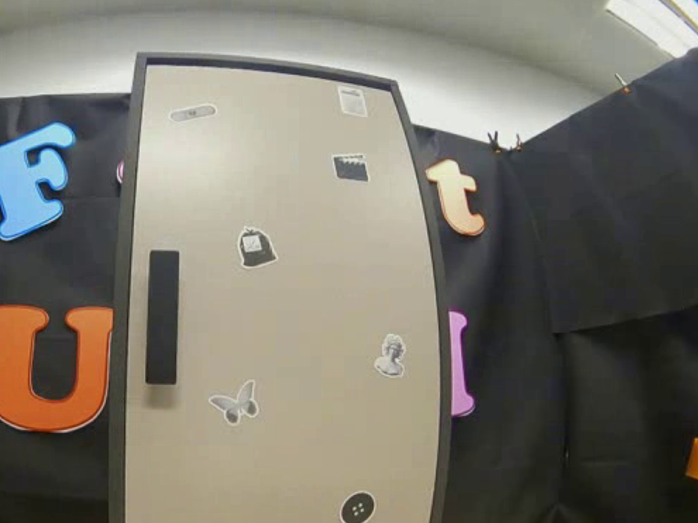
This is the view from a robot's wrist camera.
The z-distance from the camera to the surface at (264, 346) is 17.6 in.
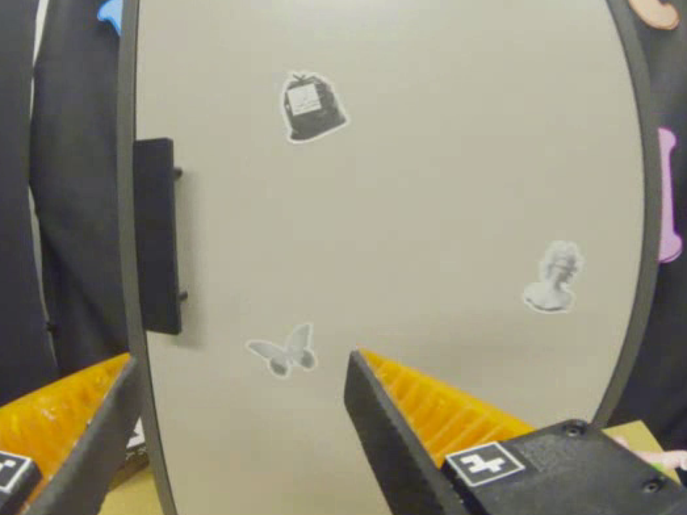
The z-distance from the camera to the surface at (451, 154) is 9.4 in.
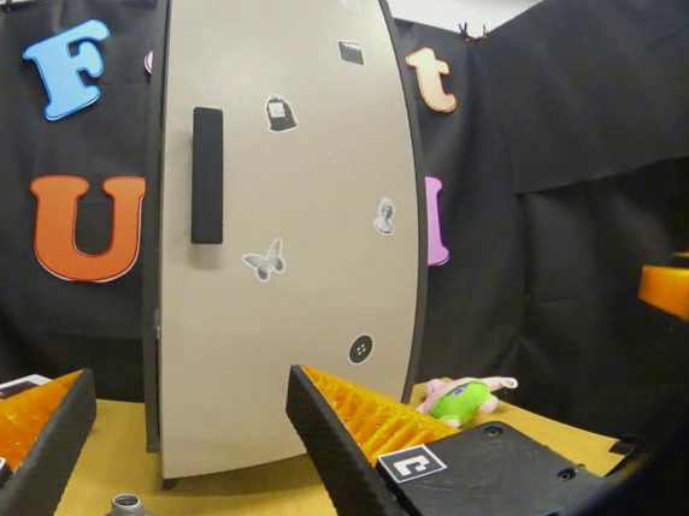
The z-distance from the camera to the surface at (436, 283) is 43.7 in.
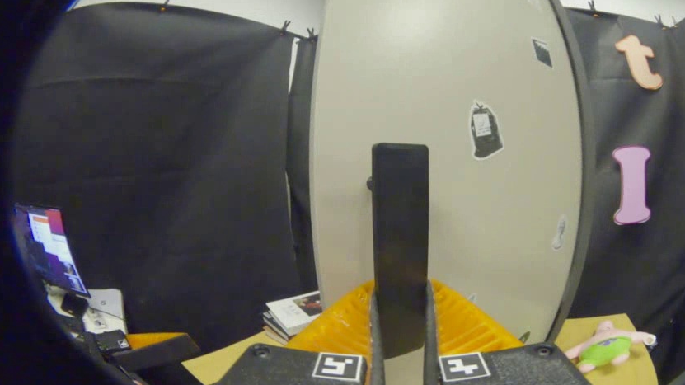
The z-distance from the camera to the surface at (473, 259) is 6.9 in.
